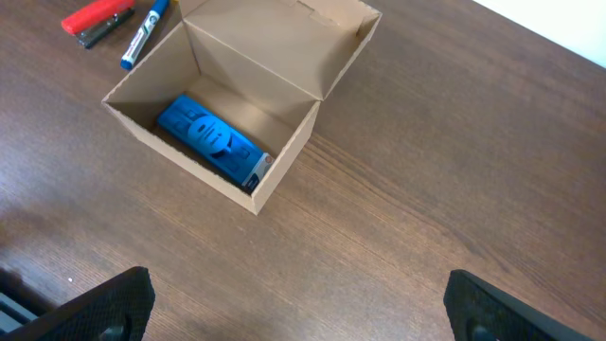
Tell me how far it is between pixel x=109, y=263 and pixel x=491, y=219. (in mm)
Answer: approximately 503mm
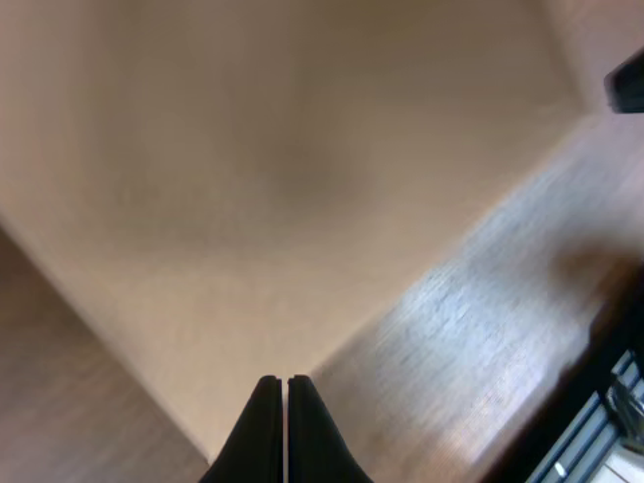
Tell me how far it is between pixel x=259, y=285 and pixel x=207, y=366. (in mm)
Answer: approximately 51mm
